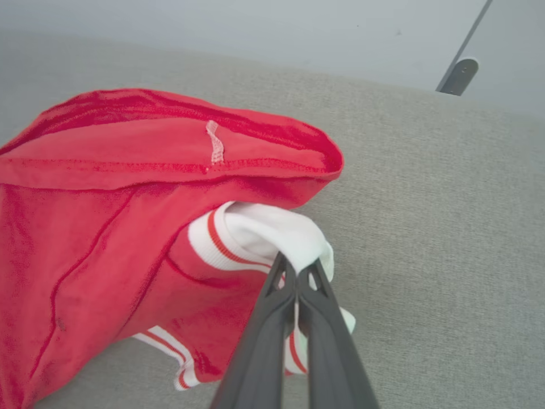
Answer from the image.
How far away from the viewer does the point at column 378, row 129 sit?
(1) 12.8 cm
(2) 27.9 cm
(3) 133.0 cm
(4) 61.0 cm
Answer:
2
quick check: the point at column 138, row 270 or the point at column 213, row 39 closer to cam?
(1) the point at column 138, row 270
(2) the point at column 213, row 39
Answer:
1
How far into the scene is the garment at column 117, row 226, counting from the camera?
(1) 15.4 cm
(2) 28.9 cm
Answer:
1
which is nearer, the point at column 86, row 366 or the point at column 82, row 67
(1) the point at column 82, row 67
(2) the point at column 86, row 366
Answer:
2
